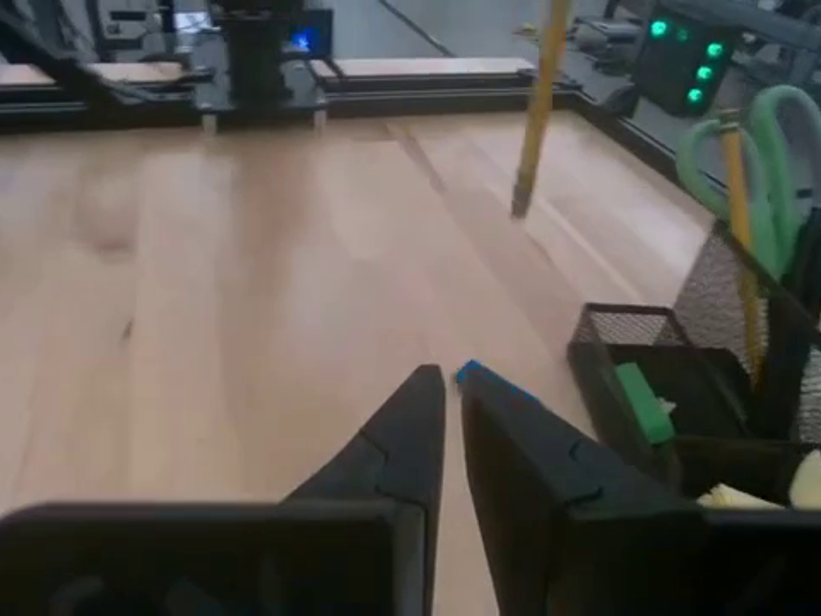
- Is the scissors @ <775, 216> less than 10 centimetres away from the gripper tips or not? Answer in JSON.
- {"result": false}
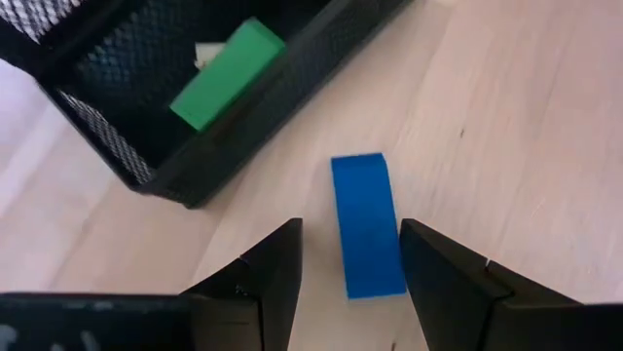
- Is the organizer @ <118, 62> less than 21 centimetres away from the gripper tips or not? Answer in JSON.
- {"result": true}
